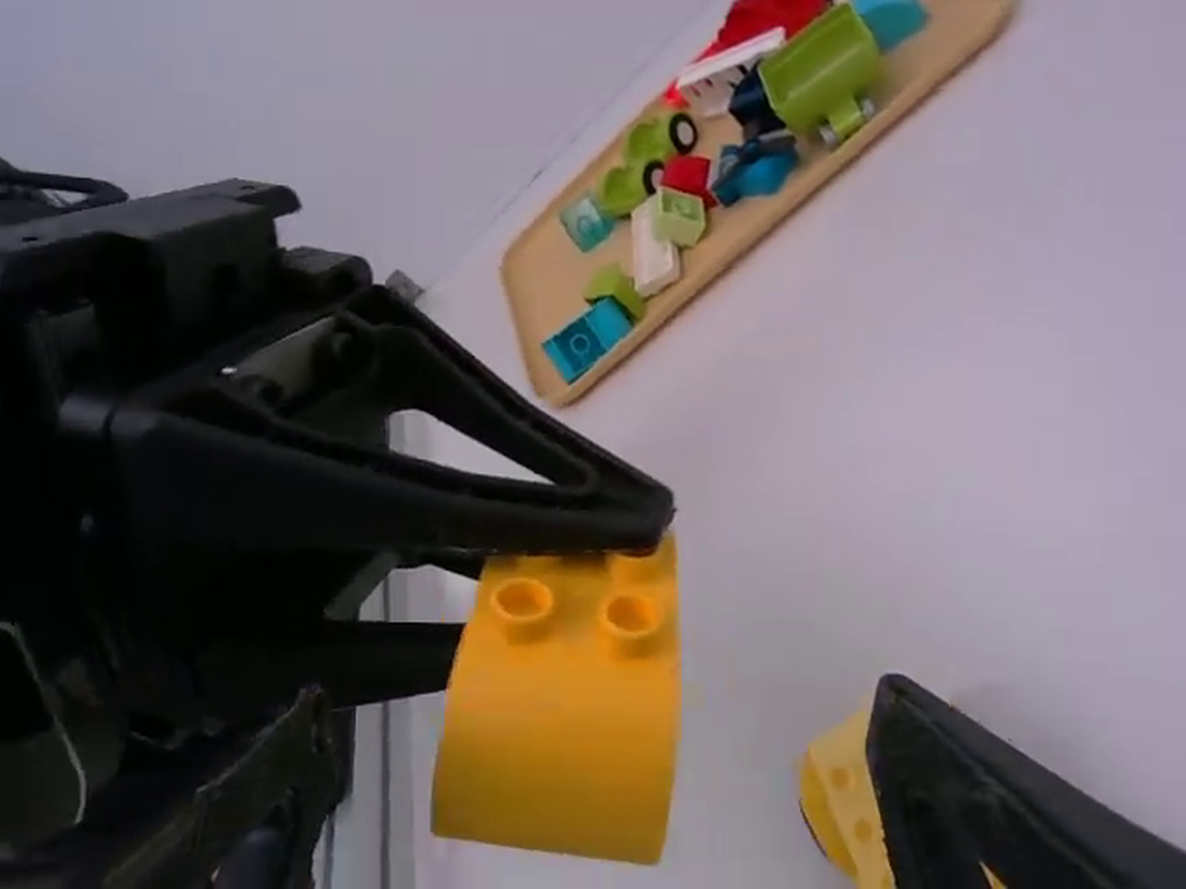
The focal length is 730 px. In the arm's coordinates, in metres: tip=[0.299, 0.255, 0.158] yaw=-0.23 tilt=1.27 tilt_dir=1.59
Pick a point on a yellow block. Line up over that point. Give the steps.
Yellow block: at (562, 704)
Where the gripper would land: (600, 719)
Gap right in the picture ~ -0.003 m
Gap up in the picture ~ 0.001 m
Picture right, in the arm's axes = (cos(yaw), sin(yaw)) = (cos(-0.23), sin(-0.23)) = (0.974, -0.228)
Picture up, in the arm's axes = (-sin(yaw), cos(yaw)) = (0.228, 0.974)
Move = gap right * picture right + gap up * picture up = -0.003 * (0.974, -0.228) + 0.001 * (0.228, 0.974) = (-0.003, 0.002) m
Goal = tip + move = (0.299, 0.255) + (-0.003, 0.002) = (0.296, 0.257) m
Distance to move = sqrt((-0.003)**2 + 0.002**2) = 0.004 m
Lined up before moving (within 0.02 m)? 0.004 < 0.02, so yes
